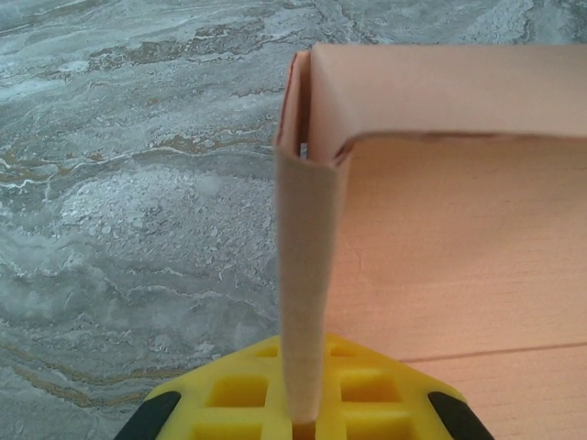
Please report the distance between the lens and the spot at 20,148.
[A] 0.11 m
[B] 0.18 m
B
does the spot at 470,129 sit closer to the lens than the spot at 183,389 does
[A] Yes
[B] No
A
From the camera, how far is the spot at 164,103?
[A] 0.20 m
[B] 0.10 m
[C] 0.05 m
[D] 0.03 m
A
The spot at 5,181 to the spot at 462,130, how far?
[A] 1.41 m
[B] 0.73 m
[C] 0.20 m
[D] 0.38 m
C
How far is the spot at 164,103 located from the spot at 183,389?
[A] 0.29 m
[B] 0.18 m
B
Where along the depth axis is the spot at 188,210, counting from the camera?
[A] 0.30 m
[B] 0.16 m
B
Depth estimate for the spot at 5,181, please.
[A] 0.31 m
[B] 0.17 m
B
